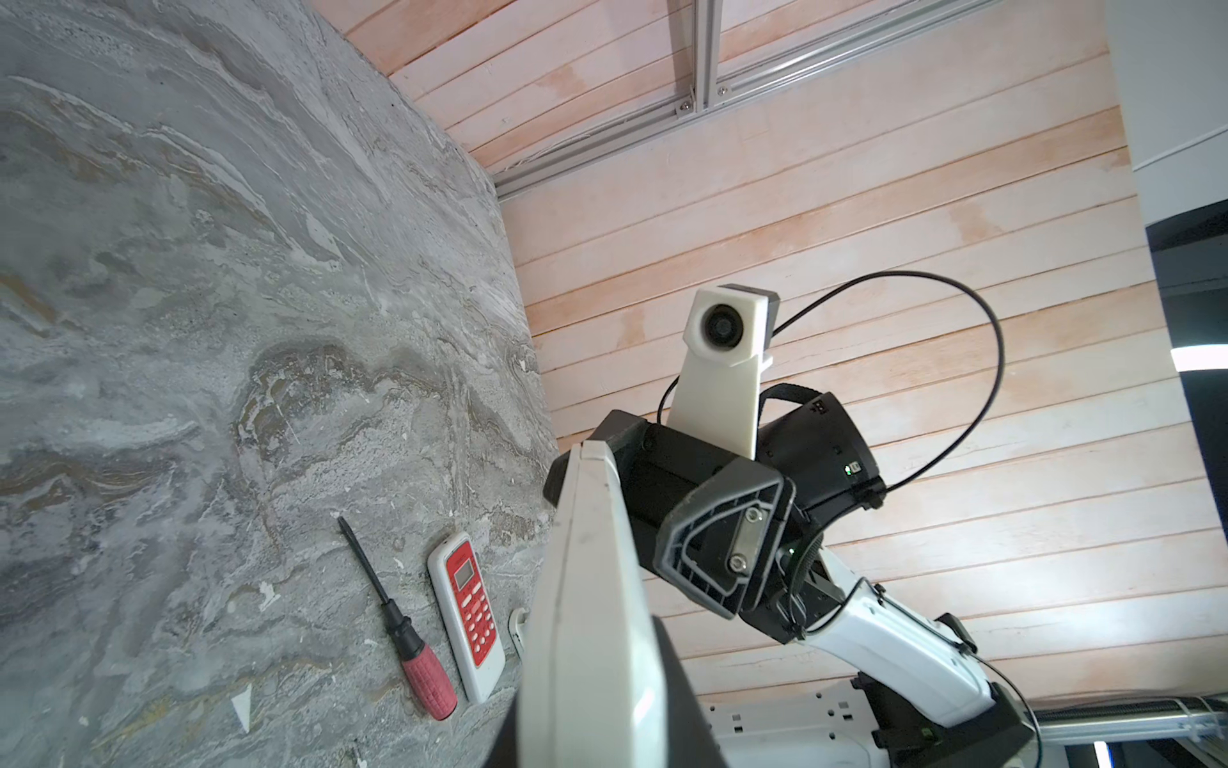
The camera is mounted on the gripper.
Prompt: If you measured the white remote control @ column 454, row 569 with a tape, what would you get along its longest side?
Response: End to end, the white remote control @ column 454, row 569 spans about 5.5 inches.

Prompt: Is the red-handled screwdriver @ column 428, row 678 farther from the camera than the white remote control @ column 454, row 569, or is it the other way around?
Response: Depth comparison of the red-handled screwdriver @ column 428, row 678 and the white remote control @ column 454, row 569: the farther is the white remote control.

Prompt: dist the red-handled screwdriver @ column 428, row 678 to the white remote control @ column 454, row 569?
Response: The vector from the red-handled screwdriver @ column 428, row 678 to the white remote control @ column 454, row 569 has a length of 3.1 inches.

